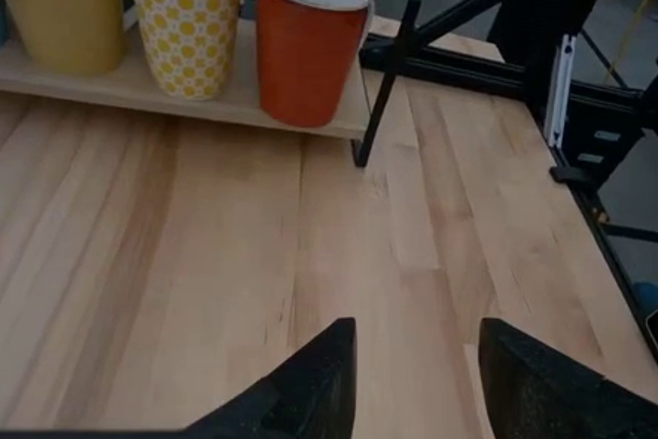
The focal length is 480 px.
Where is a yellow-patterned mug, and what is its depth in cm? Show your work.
Location: (186, 15)
Edge pixels: (145, 43), (232, 43)
Size in the image = 232 - 145 = 87 px
Actual size ≈ 7.3 cm
Depth = focal length · actual size / size in the image = 480 · 7.3 / 87 = 40.3 cm
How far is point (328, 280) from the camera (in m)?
0.408
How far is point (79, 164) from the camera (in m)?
0.420
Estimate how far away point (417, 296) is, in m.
0.422
